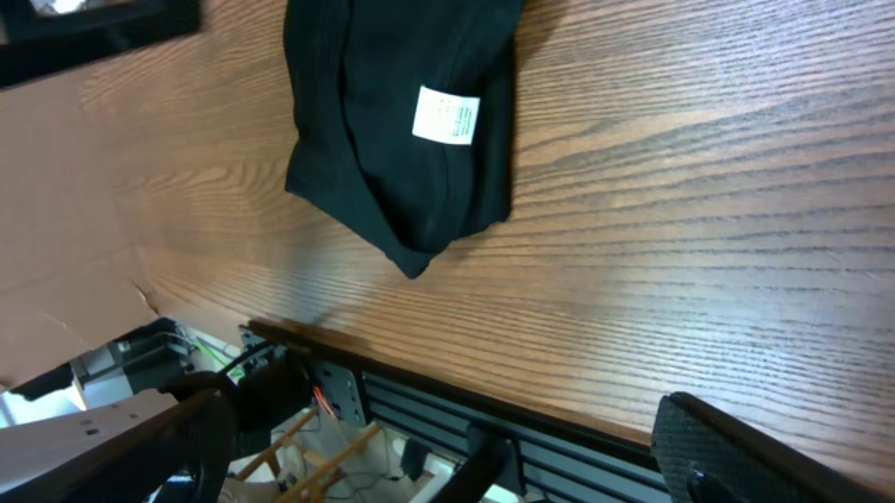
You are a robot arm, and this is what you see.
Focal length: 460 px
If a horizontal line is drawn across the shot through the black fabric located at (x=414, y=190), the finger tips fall below it.
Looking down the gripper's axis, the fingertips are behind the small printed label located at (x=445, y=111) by 17.8 centimeters.
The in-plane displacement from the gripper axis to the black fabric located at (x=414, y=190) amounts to 2.2 centimeters to the left and 2.5 centimeters down.
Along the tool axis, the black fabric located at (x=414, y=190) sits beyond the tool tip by 23.8 centimeters.
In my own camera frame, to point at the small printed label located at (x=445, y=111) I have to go up.
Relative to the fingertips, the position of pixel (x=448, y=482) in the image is lower.
